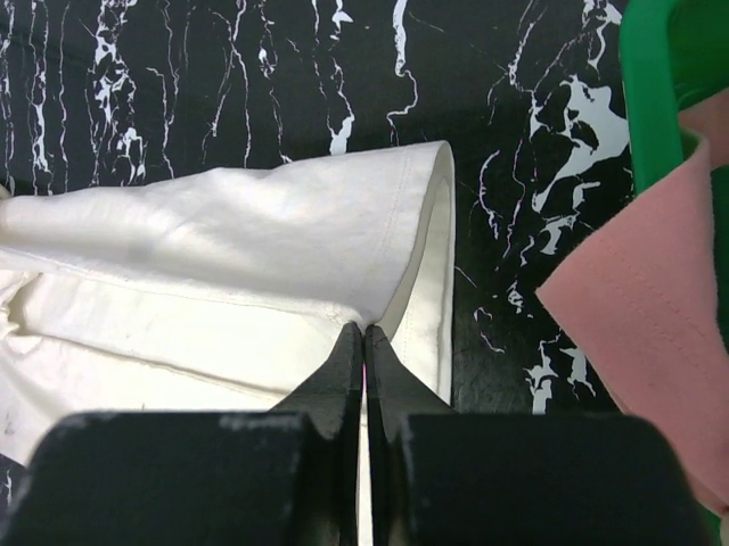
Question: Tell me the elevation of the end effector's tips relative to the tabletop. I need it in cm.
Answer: Roughly 7.8cm

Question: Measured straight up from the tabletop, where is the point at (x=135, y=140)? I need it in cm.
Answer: Roughly 0.0cm

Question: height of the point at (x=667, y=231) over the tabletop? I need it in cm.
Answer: Roughly 6.5cm

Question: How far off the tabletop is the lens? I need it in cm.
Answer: Roughly 20.8cm

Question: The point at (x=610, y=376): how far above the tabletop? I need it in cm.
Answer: Roughly 6.3cm

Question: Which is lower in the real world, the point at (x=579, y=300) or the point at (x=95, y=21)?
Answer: The point at (x=95, y=21)

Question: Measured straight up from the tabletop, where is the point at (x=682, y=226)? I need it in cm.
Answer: Roughly 6.4cm

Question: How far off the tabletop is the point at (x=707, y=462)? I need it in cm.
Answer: Roughly 6.8cm

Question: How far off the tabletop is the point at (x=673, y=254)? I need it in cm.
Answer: Roughly 6.5cm

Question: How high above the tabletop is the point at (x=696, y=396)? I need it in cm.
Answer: Roughly 6.7cm

